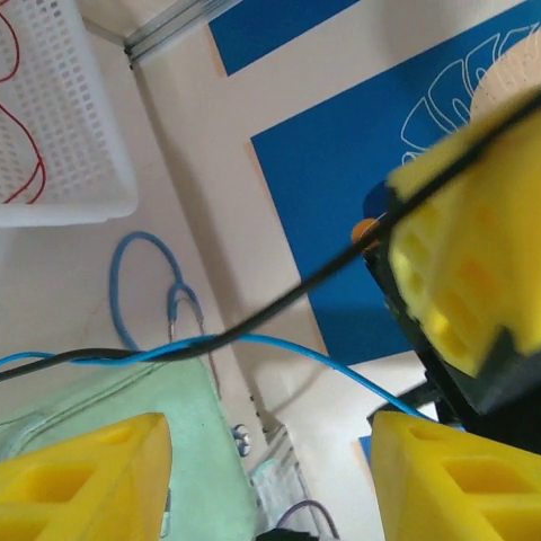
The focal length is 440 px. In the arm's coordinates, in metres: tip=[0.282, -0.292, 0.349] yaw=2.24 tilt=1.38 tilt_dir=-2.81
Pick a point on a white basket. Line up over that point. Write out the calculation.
White basket: pixel (72, 180)
Where the gripper would land: (270, 434)
Error right in the picture ≈ 0.057 m (as if seen from straight overhead; perspective puts the point's pixel left of the landing spot)
Error up in the picture ≈ 0.345 m
Picture right, in the arm's axes = (cos(yaw), sin(yaw)) = (cos(2.24), sin(2.24)) = (-0.620, 0.784)
Picture up, in the arm's axes = (-sin(yaw), cos(yaw)) = (-0.784, -0.620)
Move = error right · picture right + error up · picture up = 0.057 · (-0.620, 0.784) + 0.345 · (-0.784, -0.620) = (-0.306, -0.169) m
New position = tip + move = (0.282, -0.292) + (-0.306, -0.169) = (-0.024, -0.461) m
Length of the move = √((-0.306)² + (-0.169)²) = 0.350 m
Lined up before the move (within 0.02 m)? 0.350 ≥ 0.02, so no
